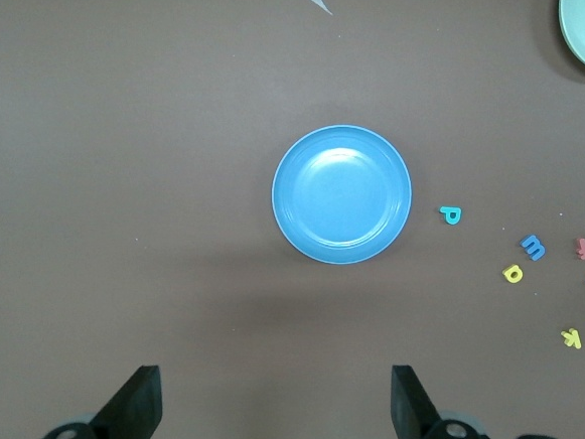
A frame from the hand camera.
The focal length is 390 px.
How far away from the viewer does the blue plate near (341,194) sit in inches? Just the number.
22.4

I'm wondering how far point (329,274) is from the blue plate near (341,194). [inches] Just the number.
4.8

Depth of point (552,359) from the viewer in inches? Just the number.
23.8

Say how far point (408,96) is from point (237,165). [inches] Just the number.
10.4

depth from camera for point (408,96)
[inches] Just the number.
21.7

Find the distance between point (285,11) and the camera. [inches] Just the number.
21.2

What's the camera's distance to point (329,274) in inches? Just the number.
23.3

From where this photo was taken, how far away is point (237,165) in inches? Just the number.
22.5

